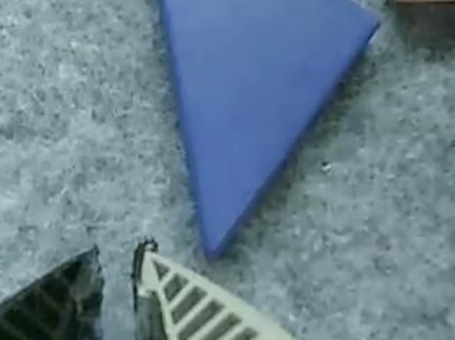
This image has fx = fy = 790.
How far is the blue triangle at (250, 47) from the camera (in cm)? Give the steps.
Physical span ≈ 3.3 cm
Edges: (171, 62), (375, 25)
Span in the image = √((375 − 171)² + (62 − 25)²) = 207 px
Depth = focal length × physical span ÷ span in the image = 790 × 3.3 ÷ 207 = 12.6 cm
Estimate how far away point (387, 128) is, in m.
0.133
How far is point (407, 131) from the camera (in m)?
0.133
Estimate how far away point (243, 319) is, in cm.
10.5
